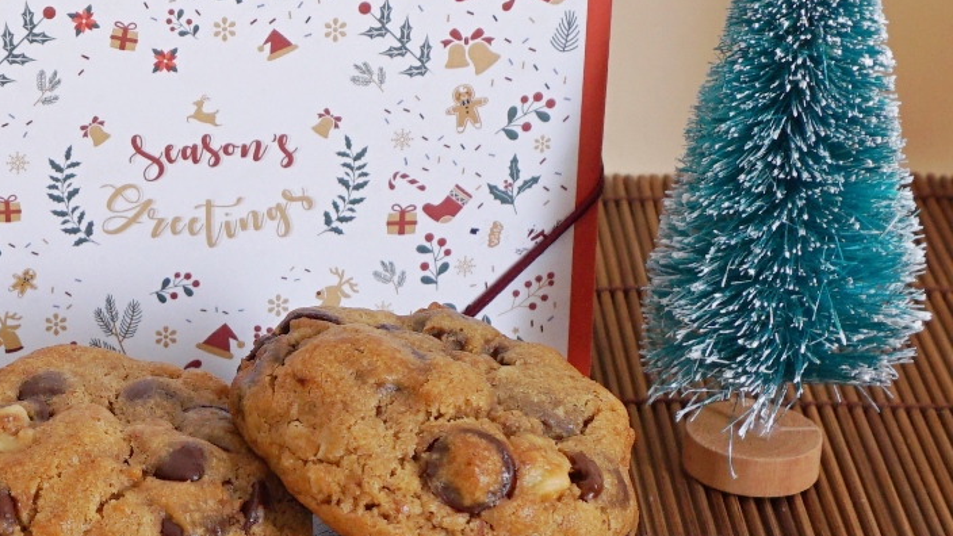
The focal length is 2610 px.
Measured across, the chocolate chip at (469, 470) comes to 0.8 in.
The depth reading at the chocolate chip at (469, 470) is 20.0 in.
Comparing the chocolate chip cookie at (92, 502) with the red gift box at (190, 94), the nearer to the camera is the chocolate chip cookie.
